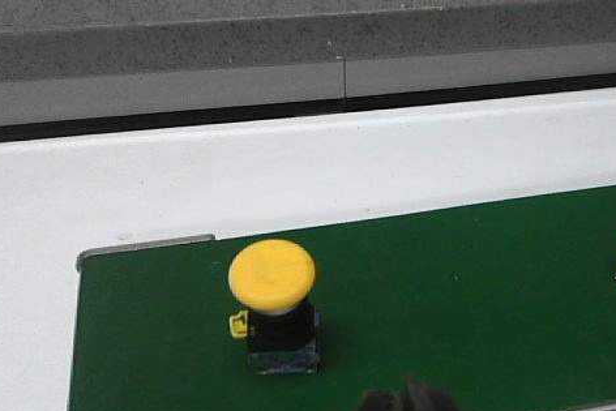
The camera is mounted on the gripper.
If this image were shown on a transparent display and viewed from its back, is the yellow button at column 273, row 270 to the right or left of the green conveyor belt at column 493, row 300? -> Right.
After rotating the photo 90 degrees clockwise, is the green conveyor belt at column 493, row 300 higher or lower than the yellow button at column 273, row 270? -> Lower.
